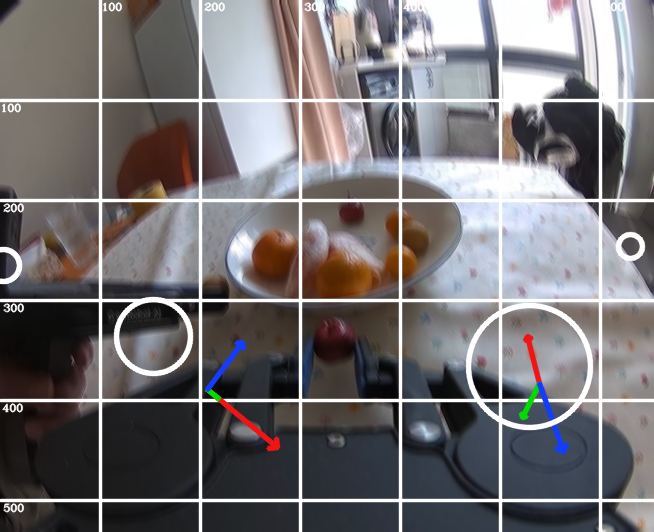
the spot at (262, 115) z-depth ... 105.0 cm
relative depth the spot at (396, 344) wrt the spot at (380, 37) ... -198.3 cm
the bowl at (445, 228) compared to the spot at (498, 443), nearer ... The spot at (498, 443)
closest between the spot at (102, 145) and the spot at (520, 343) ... The spot at (520, 343)
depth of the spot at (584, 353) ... 14.9 cm
